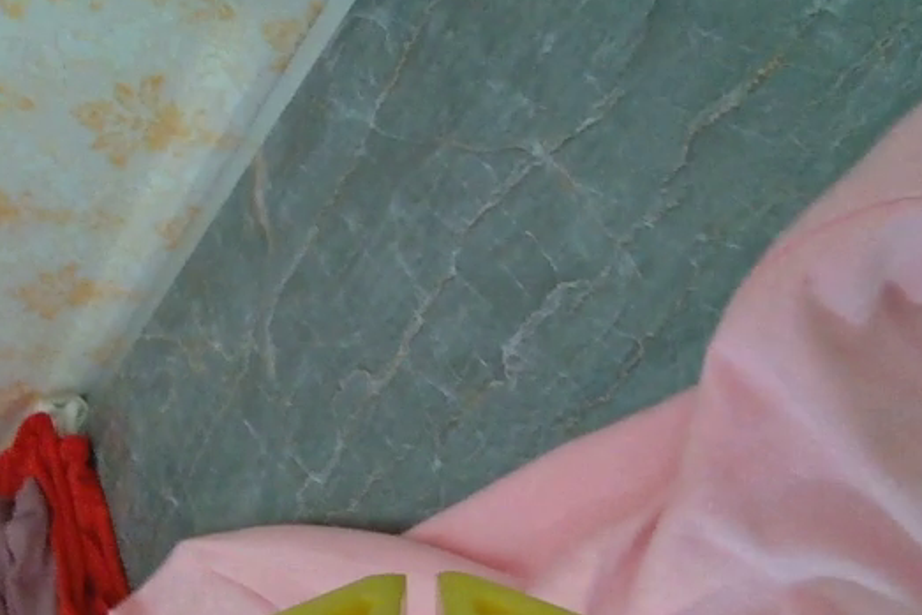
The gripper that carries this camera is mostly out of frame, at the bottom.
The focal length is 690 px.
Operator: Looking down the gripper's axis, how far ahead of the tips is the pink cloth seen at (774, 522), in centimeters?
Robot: Approx. 6.2cm
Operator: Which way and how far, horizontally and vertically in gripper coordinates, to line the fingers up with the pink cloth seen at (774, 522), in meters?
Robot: Right by 0.086m, down by 0.039m
